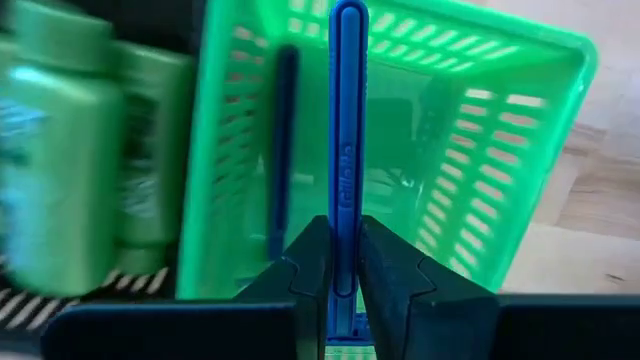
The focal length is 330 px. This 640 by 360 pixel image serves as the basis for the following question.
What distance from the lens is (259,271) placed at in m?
0.165

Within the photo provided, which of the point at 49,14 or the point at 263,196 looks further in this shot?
the point at 263,196

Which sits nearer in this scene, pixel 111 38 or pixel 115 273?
pixel 111 38

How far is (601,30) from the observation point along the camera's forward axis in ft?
0.499

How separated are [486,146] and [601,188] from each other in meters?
0.099

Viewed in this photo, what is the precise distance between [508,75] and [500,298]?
115 mm

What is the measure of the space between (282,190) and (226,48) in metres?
0.075

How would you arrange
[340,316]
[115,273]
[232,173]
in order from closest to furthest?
[340,316] → [232,173] → [115,273]

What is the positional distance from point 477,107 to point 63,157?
0.161 metres

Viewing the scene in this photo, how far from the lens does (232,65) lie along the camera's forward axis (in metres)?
0.102

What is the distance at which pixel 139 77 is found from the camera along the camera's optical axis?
120 mm

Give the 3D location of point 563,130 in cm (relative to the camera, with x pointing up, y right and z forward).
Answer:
(1.6, 7.9, 10.4)

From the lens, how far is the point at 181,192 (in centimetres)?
14.3

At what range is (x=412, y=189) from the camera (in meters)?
0.170

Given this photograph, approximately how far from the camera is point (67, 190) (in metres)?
0.113

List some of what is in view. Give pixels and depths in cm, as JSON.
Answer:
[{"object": "green basket", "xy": [520, 159], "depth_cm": 11.6}, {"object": "slim blue razor handle", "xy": [346, 150], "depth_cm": 8.8}]

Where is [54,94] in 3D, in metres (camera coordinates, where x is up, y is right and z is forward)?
(0.028, -0.084, 0.103)

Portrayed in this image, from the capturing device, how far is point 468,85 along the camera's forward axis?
0.147 m
